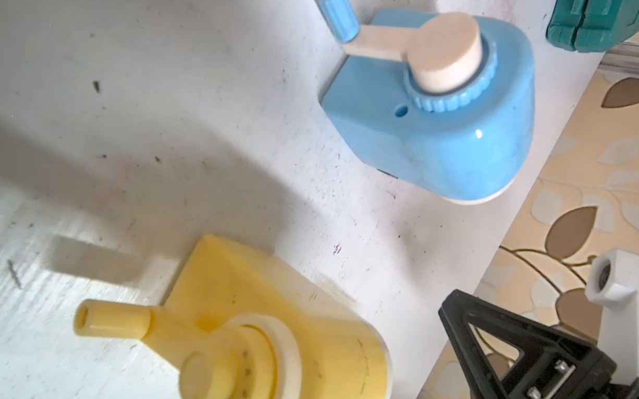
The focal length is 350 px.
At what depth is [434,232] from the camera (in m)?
0.331

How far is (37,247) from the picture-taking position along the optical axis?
111mm

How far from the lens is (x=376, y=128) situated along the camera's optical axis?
149 millimetres

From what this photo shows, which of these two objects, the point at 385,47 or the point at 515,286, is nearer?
the point at 385,47

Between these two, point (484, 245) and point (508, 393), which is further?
point (484, 245)

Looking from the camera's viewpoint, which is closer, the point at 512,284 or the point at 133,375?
the point at 133,375

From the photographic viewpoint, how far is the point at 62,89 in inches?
4.09

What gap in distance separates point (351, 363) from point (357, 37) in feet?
0.395

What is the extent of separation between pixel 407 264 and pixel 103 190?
0.252 m

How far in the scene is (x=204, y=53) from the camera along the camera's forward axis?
4.98 inches

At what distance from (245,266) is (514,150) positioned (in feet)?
0.378

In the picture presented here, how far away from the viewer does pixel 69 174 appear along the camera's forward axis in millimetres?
111

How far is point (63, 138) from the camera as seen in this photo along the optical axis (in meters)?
0.107

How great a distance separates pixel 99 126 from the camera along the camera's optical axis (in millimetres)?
113

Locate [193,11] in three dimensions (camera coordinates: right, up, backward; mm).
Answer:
(-40, 56, -120)

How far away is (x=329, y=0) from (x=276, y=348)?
117 millimetres

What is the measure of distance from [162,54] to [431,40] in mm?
91

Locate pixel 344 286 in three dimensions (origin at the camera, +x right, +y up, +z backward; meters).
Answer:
(0.018, -0.059, -0.244)

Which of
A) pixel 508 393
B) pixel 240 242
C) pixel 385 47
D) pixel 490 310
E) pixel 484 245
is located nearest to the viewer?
pixel 385 47

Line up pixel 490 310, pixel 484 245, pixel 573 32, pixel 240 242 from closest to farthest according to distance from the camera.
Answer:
pixel 240 242 → pixel 490 310 → pixel 573 32 → pixel 484 245

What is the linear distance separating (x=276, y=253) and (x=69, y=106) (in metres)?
0.106

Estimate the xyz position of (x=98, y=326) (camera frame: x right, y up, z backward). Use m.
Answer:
(-0.069, -0.038, -0.112)

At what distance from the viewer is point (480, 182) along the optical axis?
0.483ft
